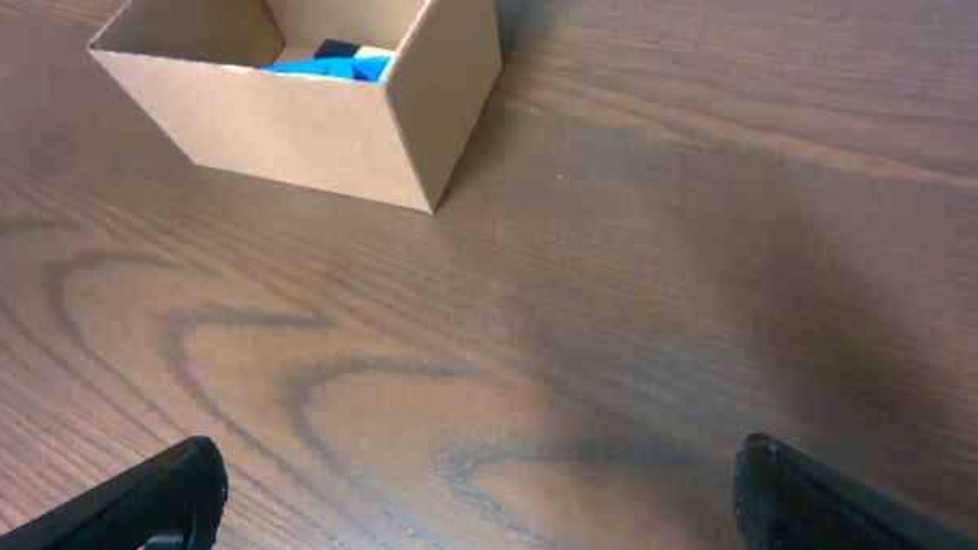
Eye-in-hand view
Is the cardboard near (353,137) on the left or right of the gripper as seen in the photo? left
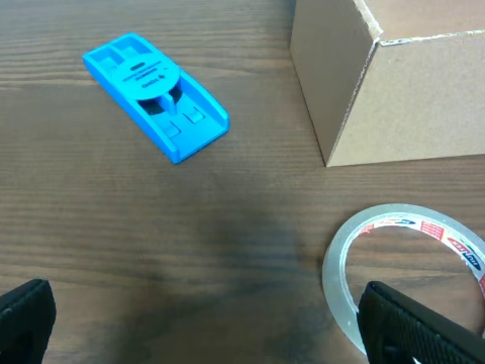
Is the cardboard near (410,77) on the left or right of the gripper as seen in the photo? right
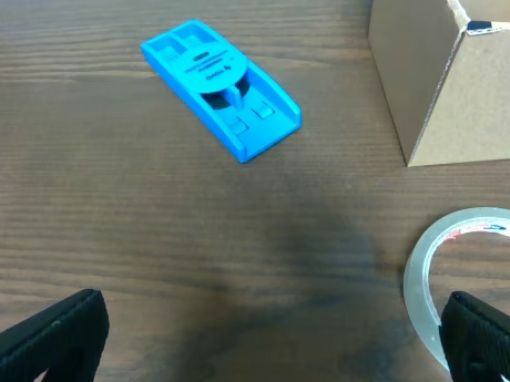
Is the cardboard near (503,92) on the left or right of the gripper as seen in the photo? right
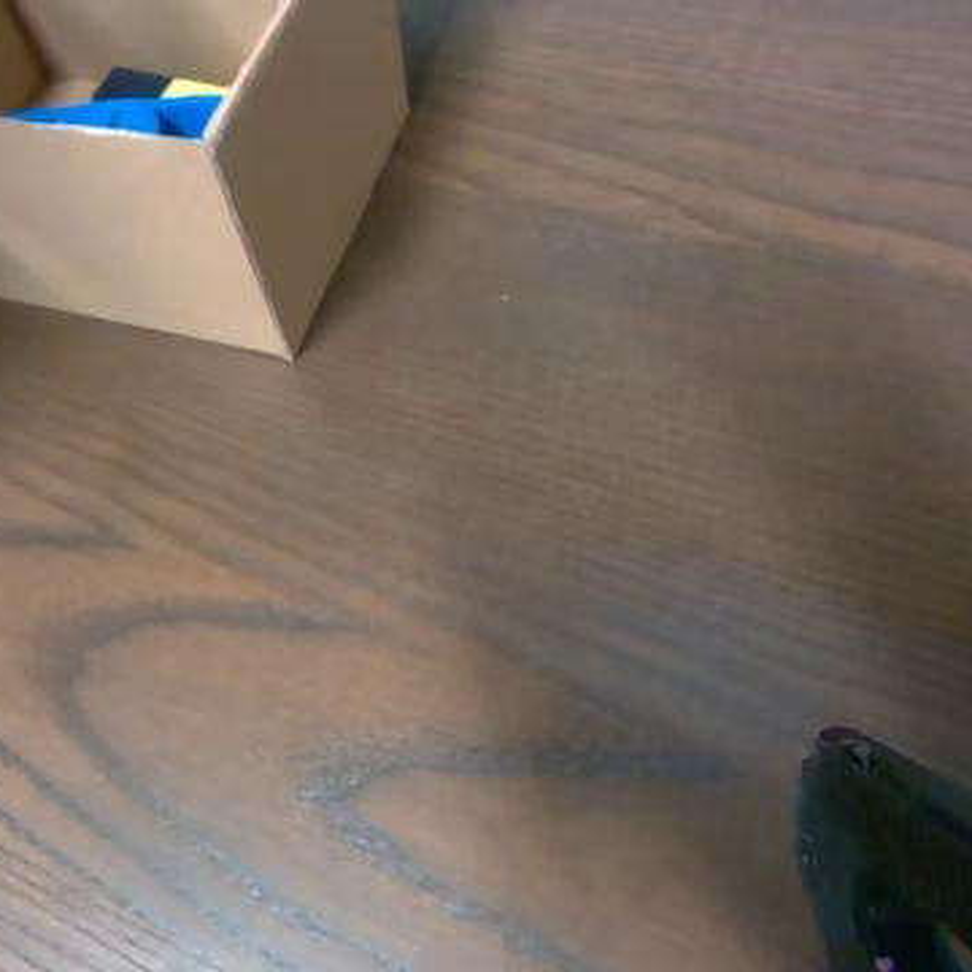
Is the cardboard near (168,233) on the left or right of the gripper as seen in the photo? left
